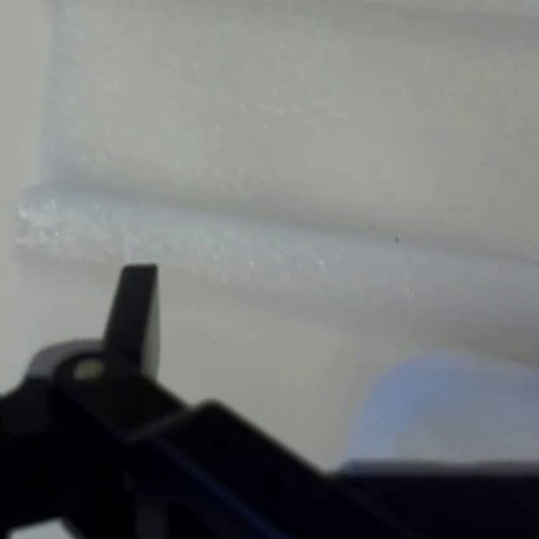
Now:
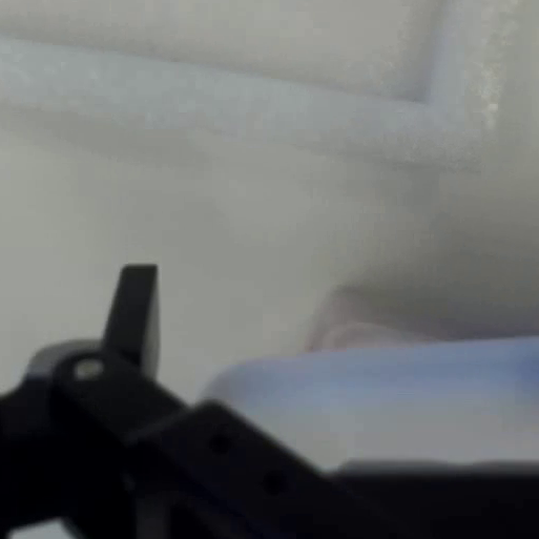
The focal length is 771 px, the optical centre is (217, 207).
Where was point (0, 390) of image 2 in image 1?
on the gripper
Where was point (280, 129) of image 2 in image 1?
[508, 313]
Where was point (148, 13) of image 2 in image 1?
[369, 196]
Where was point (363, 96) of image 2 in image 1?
out of view
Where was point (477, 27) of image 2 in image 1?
out of view
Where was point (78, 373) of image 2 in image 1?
on the gripper
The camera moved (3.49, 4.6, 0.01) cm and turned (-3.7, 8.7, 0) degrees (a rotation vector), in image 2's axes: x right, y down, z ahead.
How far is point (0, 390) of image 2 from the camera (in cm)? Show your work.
In image 1: it moves with the camera, so can't triangulate
Depth: about 29.4 cm
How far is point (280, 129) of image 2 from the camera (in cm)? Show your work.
In image 1: (508, 313)
Lens distortion: small
With the camera's turn undone = (508, 313) rotated by (3.7, -8.7, 0) degrees = (379, 259)
Parallax in y = 259 - 129 = 130 px
Pixels from centre = 259 - 207 = 52 px
Depth = (focal length * move down - pixels from centre * move ahead) / parallax = (771 * 4.6 - 52 * 0.01) / 130 = (3546.6 - 0.52) / 130 = 3546.08 / 130 = 27.3 cm
